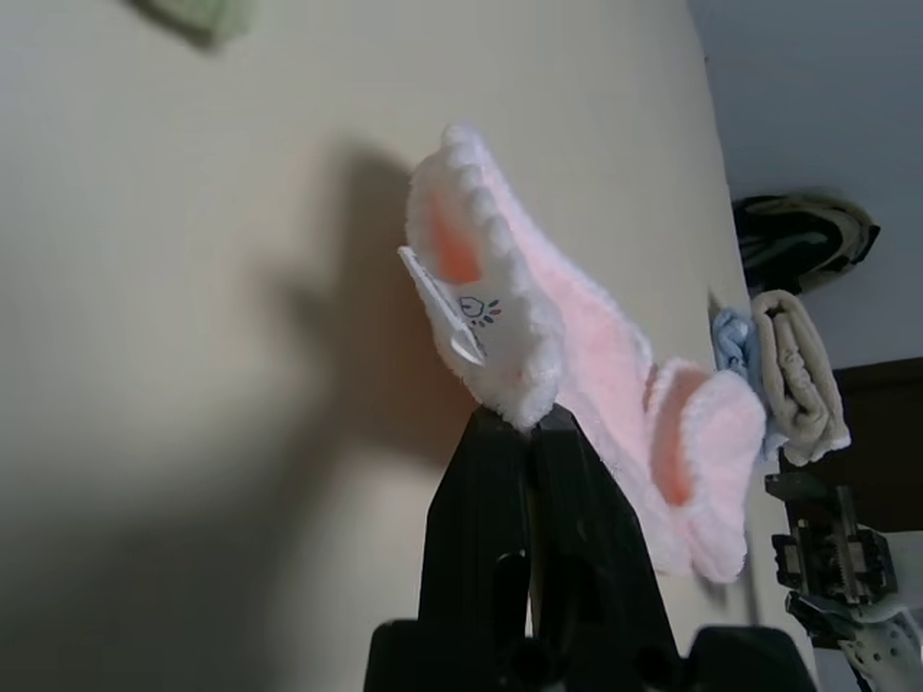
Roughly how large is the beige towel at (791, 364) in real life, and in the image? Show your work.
Physical size ≈ 16.6 cm
Opposite edges: (768, 293), (822, 454)
Size in the image = √((822 - 768)² + (454 - 293)²) = 170 px
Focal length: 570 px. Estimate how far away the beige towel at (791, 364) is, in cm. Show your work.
Depth = focal length × physical size / size in the image = 570 × 16.6 / 170 = 55.7 cm
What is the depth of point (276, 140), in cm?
14.7
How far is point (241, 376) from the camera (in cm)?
12.5
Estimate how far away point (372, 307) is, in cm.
16.6
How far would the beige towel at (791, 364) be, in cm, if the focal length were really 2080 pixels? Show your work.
Depth = focal length × physical size / size in the image = 2080 × 16.6 / 170 = 203.1 cm
